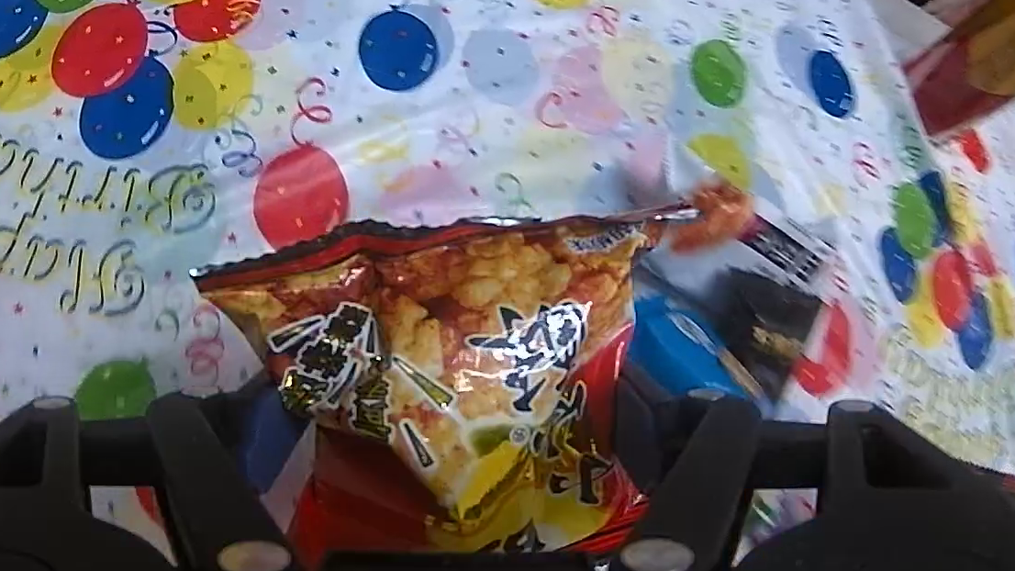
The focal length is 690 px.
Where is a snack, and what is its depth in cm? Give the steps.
Pixel: (464, 350)
Opposite edges: (427, 229), (436, 529)
Size in pixels = √((436 − 427)² + (529 − 229)²) = 300 px
Real size ≈ 5.7 cm
Distance = focal length × real size ÷ size in pixels = 690 × 5.7 ÷ 300 = 13.1 cm
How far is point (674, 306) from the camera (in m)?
0.267
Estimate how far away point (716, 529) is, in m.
0.064
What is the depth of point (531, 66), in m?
0.331
